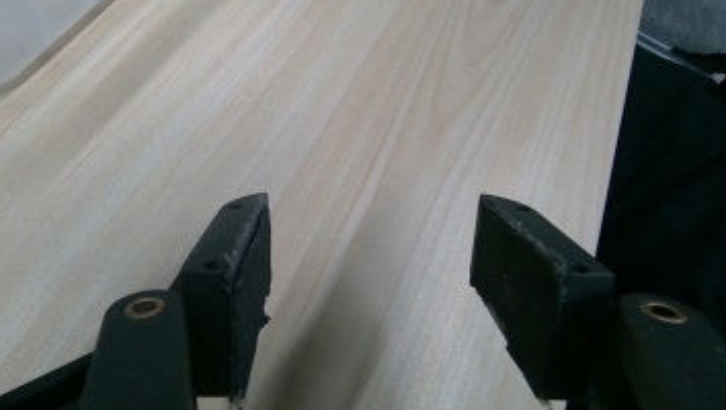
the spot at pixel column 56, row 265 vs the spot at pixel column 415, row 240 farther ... The spot at pixel column 415, row 240
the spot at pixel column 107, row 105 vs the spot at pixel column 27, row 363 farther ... The spot at pixel column 107, row 105
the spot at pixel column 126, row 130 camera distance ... 138 mm
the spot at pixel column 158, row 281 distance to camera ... 123 mm
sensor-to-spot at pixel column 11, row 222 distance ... 119 mm
